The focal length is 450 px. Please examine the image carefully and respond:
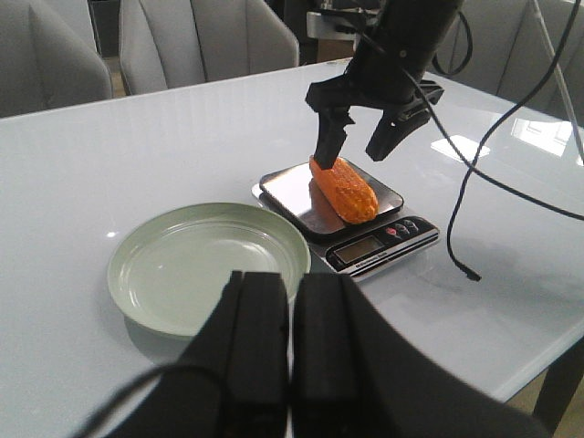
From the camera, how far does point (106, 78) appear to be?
1.015 m

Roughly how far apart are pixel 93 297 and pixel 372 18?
0.377 meters

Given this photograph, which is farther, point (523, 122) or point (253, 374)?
point (523, 122)

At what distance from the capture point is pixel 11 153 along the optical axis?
2.236 feet

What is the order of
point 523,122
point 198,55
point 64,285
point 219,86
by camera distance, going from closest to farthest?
1. point 64,285
2. point 523,122
3. point 219,86
4. point 198,55

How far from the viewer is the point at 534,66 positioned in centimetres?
106.6

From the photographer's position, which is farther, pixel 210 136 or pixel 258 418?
pixel 210 136

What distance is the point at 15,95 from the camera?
1.005 m

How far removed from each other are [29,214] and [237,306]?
553 mm

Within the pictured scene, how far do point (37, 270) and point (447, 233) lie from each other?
0.461 m

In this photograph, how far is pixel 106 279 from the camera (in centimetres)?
46.0

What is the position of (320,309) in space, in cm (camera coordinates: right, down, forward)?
(0.6, 2.4, 9.6)

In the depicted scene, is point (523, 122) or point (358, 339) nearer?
point (358, 339)

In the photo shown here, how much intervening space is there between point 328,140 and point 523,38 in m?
0.857

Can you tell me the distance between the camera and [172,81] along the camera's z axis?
118.9 centimetres

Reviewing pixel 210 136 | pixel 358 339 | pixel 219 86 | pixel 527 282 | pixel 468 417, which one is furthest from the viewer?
pixel 219 86

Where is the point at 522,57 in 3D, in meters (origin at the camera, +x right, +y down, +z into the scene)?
(0.550, -0.339, 1.081)

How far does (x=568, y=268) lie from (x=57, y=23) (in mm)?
1064

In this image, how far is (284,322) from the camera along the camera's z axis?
91 millimetres

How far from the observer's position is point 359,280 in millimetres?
442

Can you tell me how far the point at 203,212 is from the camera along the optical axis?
52.9cm

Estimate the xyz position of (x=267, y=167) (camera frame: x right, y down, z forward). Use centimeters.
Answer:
(-3.7, -4.7, 66.9)

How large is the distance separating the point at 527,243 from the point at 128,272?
1.489ft
